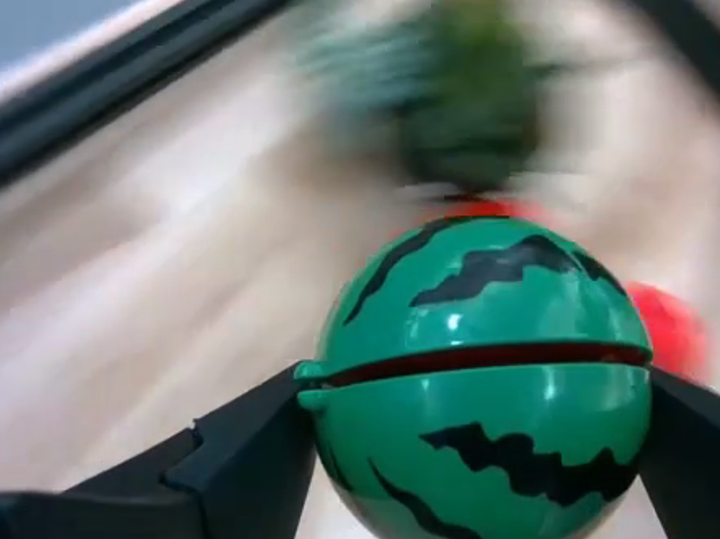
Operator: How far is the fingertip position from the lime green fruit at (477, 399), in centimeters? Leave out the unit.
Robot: 4
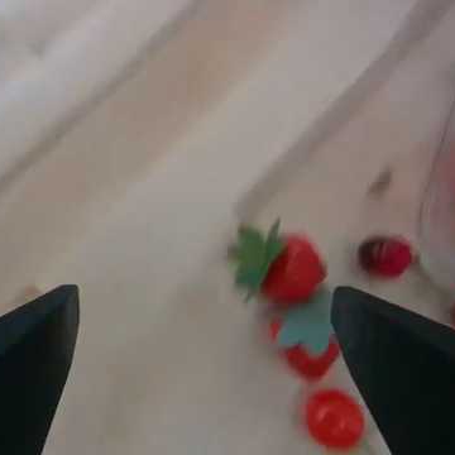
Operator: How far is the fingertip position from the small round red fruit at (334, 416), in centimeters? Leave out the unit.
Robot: 11
